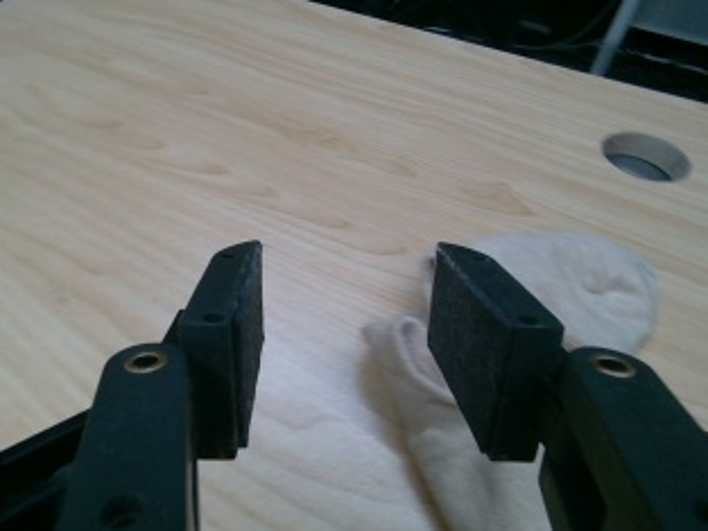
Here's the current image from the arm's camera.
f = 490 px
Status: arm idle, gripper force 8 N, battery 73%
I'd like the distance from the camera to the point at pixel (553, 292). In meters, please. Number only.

0.237

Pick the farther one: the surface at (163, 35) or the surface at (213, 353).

surface at (163, 35)

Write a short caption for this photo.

Robot gripper above a wooden tabletop

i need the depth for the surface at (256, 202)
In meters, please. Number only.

0.267

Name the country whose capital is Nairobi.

Nairobi is the capital of Kenya.

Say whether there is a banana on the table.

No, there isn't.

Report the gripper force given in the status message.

8 N

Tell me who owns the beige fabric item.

Can't tell from the photo.

